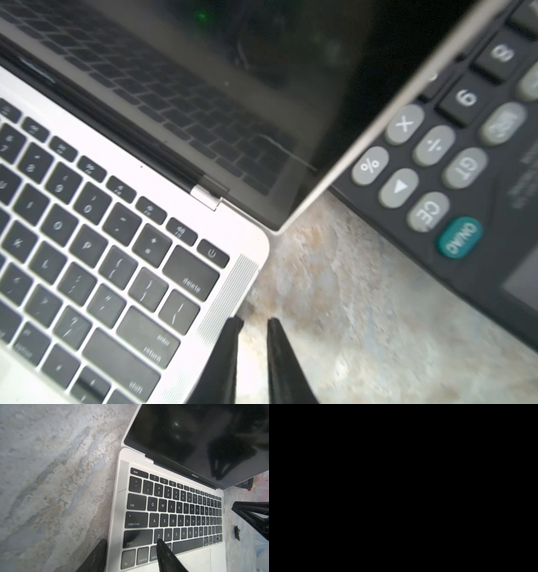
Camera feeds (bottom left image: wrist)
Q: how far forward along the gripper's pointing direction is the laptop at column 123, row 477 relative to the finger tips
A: Roughly 0.036 metres ahead of the tips.
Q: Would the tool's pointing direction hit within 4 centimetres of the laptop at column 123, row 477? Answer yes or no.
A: No
